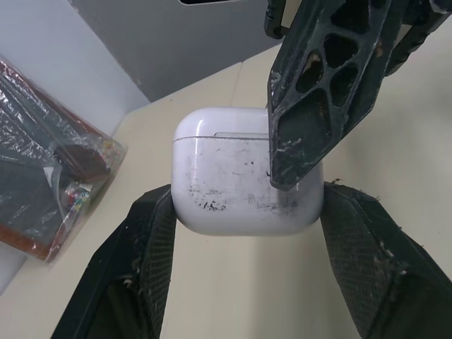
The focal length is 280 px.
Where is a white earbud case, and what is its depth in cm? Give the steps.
Location: (246, 169)
Edge pixels: (246, 235), (248, 108)
Apparent span = √((248 − 246)² + (235 − 108)²) = 127 px
Physical span ≈ 4.2 cm
Distance = focal length × physical span / apparent span = 280 × 4.2 / 127 = 9.3 cm
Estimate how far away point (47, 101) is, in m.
0.52
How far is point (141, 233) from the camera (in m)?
0.07
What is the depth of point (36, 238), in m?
0.45
